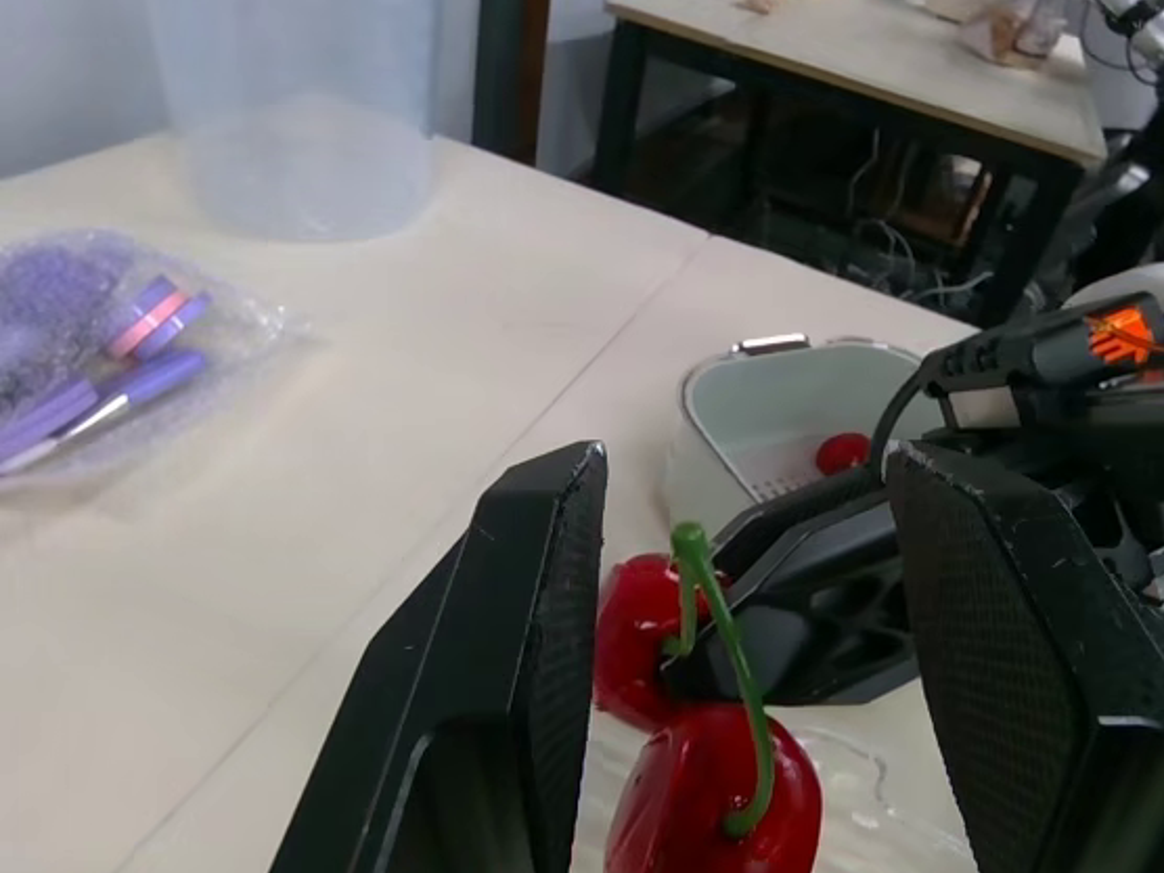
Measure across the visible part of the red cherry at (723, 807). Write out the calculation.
Physical size ≈ 2.6 cm
Edges: (618, 807), (821, 807)
Size in the image = 821 - 618 = 203 px
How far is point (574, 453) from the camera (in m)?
0.089
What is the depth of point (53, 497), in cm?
33.7
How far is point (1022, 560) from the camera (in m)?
0.068
